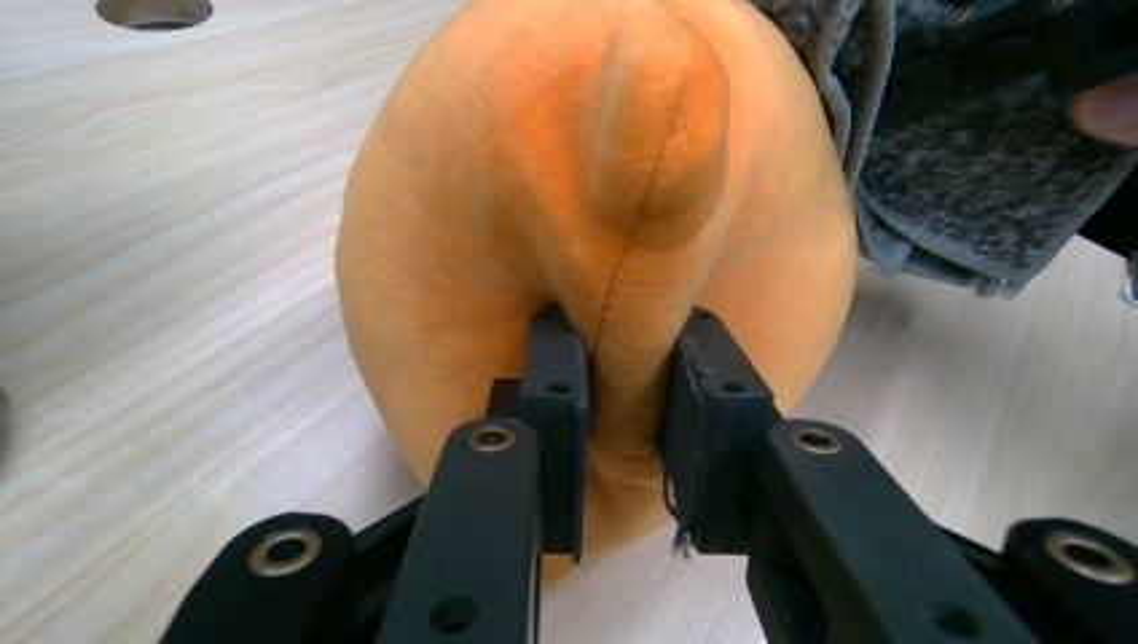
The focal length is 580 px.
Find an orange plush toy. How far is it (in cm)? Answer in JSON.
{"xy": [591, 229], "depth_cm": 8.6}
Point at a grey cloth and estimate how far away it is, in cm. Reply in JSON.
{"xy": [940, 175], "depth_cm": 16.5}
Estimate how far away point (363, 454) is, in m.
0.159
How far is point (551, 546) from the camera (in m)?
0.081
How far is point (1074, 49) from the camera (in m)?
0.119
